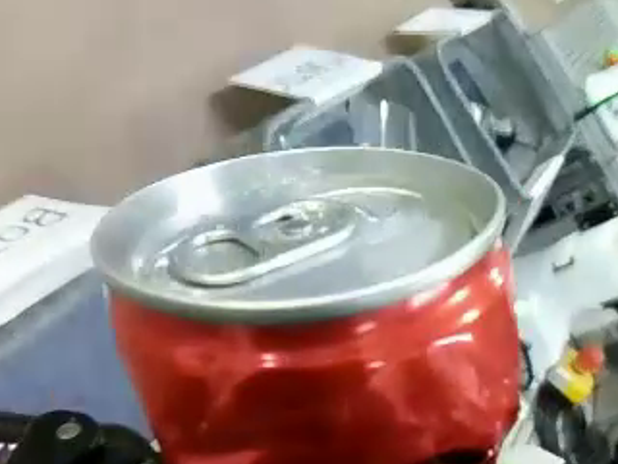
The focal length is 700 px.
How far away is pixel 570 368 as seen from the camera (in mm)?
983

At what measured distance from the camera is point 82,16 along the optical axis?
55.5cm

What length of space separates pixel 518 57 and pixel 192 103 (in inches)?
24.82

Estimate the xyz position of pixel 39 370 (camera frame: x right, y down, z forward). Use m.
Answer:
(-0.178, 0.091, 0.432)

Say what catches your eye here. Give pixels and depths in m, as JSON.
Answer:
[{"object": "red can", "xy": [323, 360], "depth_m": 0.086}]

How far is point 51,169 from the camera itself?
0.491 m

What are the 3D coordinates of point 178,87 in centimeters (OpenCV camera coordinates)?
(-11.7, -12.9, 61.0)

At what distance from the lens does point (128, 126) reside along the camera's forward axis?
1.825 feet

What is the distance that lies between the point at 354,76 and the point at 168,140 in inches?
6.85

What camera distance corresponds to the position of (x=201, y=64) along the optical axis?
0.638 meters

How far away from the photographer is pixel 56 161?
0.497 m

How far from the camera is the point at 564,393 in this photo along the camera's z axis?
958mm

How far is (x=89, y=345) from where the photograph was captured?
0.465m
